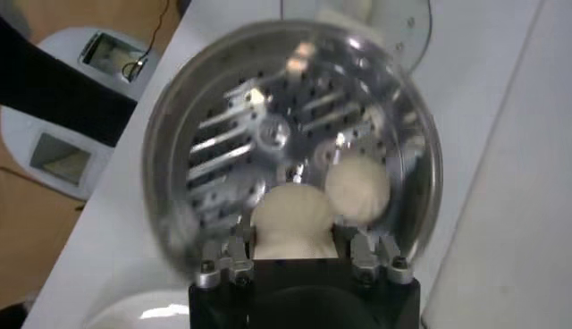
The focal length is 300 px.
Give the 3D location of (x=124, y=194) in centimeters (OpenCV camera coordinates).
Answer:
(-26.7, 4.0, 47.8)

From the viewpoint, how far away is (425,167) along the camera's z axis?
0.31 meters

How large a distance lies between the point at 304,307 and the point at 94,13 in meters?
1.33

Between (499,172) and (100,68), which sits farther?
(100,68)

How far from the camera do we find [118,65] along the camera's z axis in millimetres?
1037

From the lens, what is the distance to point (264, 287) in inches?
5.58

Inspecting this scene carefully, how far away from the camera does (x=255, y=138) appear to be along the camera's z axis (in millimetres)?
357

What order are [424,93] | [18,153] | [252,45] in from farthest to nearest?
[18,153], [424,93], [252,45]

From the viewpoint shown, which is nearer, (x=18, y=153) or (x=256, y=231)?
(x=256, y=231)

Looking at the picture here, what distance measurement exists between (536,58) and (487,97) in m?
0.14

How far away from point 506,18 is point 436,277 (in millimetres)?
519

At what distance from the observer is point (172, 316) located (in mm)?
462

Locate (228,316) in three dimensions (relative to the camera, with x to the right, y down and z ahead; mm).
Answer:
(-25, 61, 121)

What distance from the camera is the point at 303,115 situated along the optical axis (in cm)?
36.4

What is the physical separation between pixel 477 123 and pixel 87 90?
990mm

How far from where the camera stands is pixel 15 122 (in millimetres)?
948

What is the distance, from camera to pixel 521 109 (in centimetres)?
56.4

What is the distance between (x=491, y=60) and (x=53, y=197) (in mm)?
1498

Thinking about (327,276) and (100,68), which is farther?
(100,68)

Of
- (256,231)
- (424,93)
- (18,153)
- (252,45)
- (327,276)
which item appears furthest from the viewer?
(18,153)

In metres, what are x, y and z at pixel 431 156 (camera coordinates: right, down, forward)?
(0.148, -0.014, 0.303)

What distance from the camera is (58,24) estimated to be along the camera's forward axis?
40.94 inches

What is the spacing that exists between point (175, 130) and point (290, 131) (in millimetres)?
135
